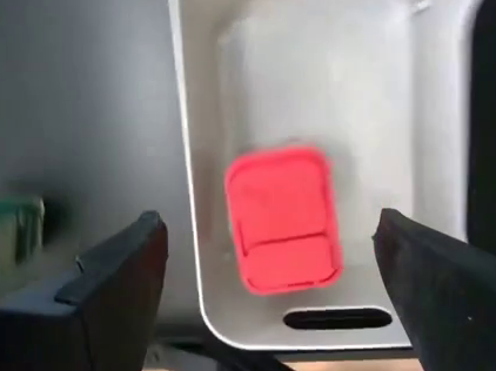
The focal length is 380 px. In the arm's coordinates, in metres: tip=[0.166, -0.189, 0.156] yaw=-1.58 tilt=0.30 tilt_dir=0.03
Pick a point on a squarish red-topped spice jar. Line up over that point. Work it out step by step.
Squarish red-topped spice jar: pixel (283, 218)
Going straight down, the gripper lands at: (260, 201)
Error right in the image ≈ 0.010 m
Error up in the image ≈ -0.008 m
Image right, in the arm's axes = (cos(yaw), sin(yaw)) = (cos(-1.58), sin(-1.58)) = (-0.009, -1.000)
Image up, in the arm's axes = (-sin(yaw), cos(yaw)) = (1.000, -0.009)
Move = error right × image right + error up × image up = 0.010 × (-0.009, -1.000) + (-0.008) × (1.000, -0.009) = (-0.008, -0.010) m
Target = tip + move = (0.166, -0.189) + (-0.008, -0.010) = (0.158, -0.199) m
Distance to move = √((-0.008)² + (-0.010)²) = 0.013 m
Lined up before moving (within 0.02 m)? 0.013 < 0.02, so yes
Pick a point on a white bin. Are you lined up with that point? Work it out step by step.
White bin: pixel (207, 89)
Going straight down, the gripper lands at: (260, 201)
Error right in the image ≈ -0.030 m
Error up in the image ≈ 0.060 m
Image right, in the arm's axes = (cos(yaw), sin(yaw)) = (cos(-1.58), sin(-1.58)) = (-0.009, -1.000)
Image up, in the arm's axes = (-sin(yaw), cos(yaw)) = (1.000, -0.009)
Move = error right × image right + error up × image up = -0.030 × (-0.009, -1.000) + 0.060 × (1.000, -0.009) = (0.060, 0.029) m
Target = tip + move = (0.166, -0.189) + (0.060, 0.029) = (0.226, -0.160) m
Distance to move = √(0.060² + 0.029²) = 0.067 m
Lined up (within 0.02 m)? 0.067 ≥ 0.02, so no
